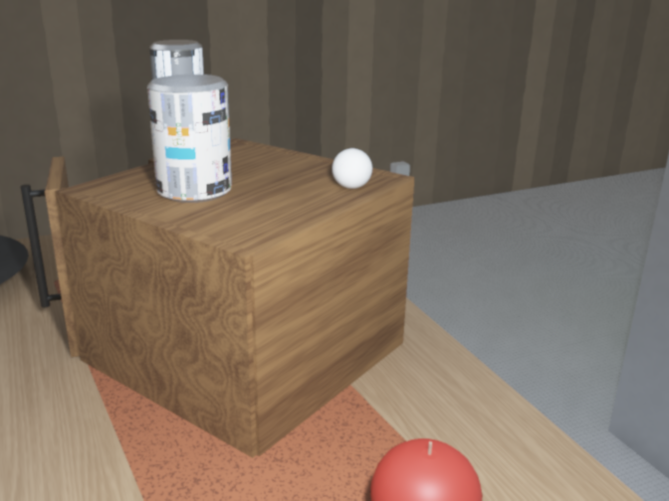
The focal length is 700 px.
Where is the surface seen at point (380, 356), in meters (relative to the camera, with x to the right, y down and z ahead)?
(0.051, 0.118, 0.780)

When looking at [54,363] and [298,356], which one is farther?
[54,363]

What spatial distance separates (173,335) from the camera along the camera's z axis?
2.106ft

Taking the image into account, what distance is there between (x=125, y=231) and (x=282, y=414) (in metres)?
0.222

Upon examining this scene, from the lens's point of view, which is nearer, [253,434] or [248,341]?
[248,341]

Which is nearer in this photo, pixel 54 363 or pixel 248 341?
pixel 248 341

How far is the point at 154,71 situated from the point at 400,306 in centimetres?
36.6

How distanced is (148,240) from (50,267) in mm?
440

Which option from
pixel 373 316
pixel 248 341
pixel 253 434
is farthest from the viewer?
pixel 373 316

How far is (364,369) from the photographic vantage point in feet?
2.481

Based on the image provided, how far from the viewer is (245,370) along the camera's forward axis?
0.594 metres

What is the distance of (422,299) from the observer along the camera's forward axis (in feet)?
9.307

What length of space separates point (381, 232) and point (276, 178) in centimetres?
12.6

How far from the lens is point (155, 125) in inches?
25.15

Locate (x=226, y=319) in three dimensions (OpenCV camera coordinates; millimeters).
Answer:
(-91, 59, 588)

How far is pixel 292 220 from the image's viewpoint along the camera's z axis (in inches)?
24.59

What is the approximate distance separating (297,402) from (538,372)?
1878mm

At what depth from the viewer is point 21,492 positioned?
58.1 centimetres

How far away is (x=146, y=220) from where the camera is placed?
617mm

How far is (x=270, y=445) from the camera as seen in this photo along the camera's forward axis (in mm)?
641

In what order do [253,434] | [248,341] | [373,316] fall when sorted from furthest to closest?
[373,316] > [253,434] > [248,341]

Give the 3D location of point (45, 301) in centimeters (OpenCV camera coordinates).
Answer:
(-34.8, 6.2, 82.5)

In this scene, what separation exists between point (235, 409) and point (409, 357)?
0.243m
